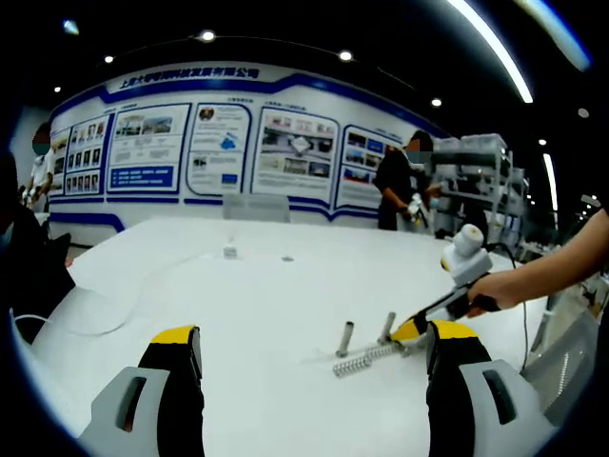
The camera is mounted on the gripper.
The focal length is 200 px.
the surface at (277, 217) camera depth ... 1.26 m
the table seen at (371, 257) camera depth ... 0.72 m
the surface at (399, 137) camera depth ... 2.48 m
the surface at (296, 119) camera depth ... 2.07 m
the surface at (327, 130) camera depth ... 2.20 m
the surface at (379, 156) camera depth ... 2.46 m
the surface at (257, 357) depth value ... 0.22 m
